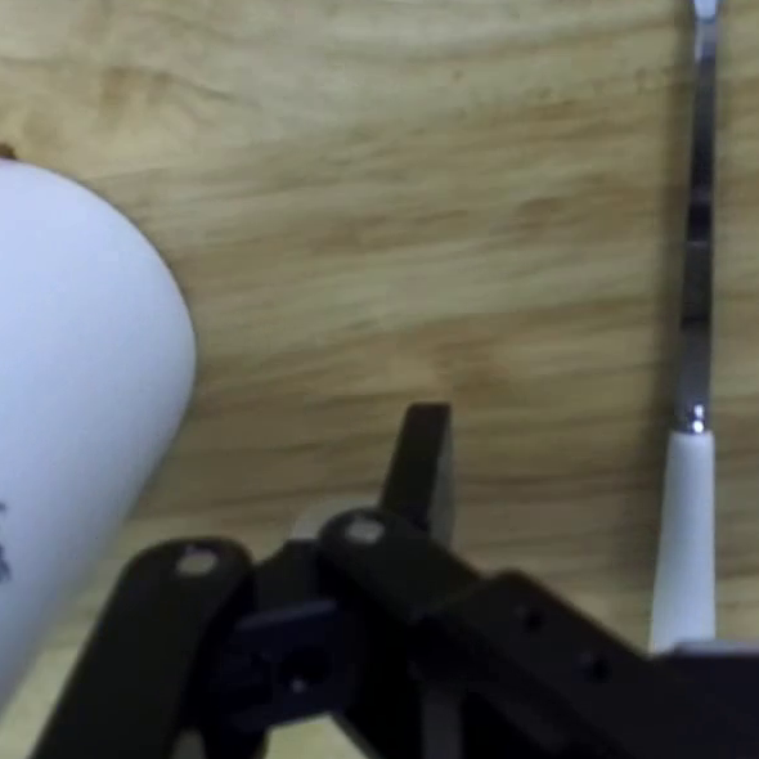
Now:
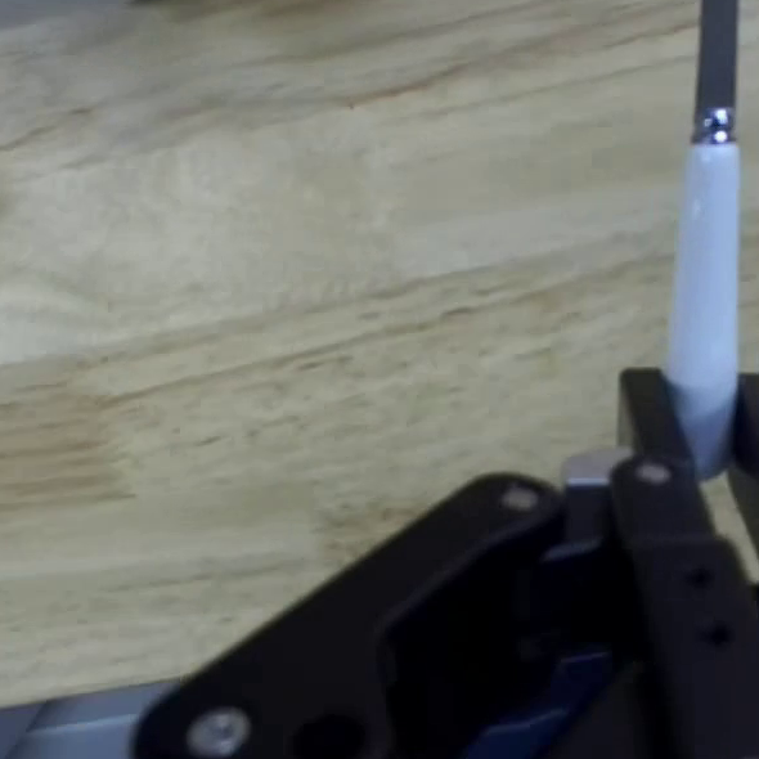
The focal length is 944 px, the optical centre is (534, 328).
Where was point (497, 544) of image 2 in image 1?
on the gripper
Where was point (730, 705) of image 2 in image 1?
on the gripper
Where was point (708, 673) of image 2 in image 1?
on the gripper
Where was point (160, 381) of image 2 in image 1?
out of view
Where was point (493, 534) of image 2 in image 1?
on the gripper
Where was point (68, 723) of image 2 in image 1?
out of view
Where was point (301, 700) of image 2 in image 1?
on the gripper
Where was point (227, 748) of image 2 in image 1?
on the gripper
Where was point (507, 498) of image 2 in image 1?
on the gripper
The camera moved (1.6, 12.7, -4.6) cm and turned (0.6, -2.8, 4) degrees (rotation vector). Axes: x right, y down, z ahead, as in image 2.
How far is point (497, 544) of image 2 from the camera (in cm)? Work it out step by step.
In image 1: it moves with the camera, so can't triangulate
Estimated depth ≈ 11.1 cm
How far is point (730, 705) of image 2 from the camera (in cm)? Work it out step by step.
In image 1: it moves with the camera, so can't triangulate
Estimated depth ≈ 7.8 cm
